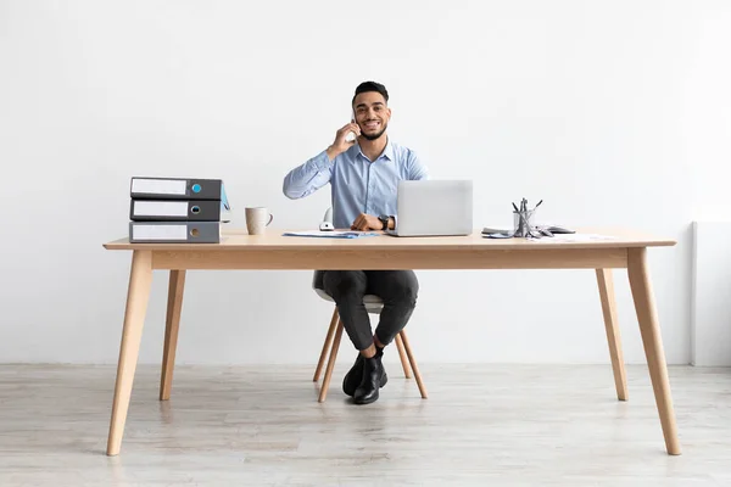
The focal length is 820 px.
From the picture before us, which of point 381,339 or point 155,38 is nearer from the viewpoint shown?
point 381,339

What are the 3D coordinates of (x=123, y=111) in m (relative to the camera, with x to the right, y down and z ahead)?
(-1.13, -0.62, 3.81)

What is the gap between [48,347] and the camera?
12.8ft

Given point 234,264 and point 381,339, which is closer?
point 234,264

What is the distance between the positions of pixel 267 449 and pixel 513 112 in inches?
80.4

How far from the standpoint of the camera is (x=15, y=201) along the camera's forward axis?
12.6ft

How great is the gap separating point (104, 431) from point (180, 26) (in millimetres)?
1944

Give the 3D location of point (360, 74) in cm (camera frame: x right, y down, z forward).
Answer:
(-3, -78, 379)

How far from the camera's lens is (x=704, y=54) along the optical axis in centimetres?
376

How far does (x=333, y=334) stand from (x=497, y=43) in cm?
155

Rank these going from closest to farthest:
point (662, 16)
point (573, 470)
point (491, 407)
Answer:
point (573, 470)
point (491, 407)
point (662, 16)

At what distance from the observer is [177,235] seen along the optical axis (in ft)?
8.02

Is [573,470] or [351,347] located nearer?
[573,470]

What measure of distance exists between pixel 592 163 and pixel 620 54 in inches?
20.4

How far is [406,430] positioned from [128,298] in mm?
1006

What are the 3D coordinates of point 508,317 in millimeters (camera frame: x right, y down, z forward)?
(679, 349, 3871)

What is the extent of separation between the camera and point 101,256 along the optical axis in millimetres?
3879

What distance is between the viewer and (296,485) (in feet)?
7.30

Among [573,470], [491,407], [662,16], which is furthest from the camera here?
[662,16]

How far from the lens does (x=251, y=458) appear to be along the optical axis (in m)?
2.45

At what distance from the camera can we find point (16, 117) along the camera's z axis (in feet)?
12.5

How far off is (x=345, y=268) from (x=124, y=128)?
184 centimetres

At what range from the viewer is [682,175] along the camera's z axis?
3.81 metres
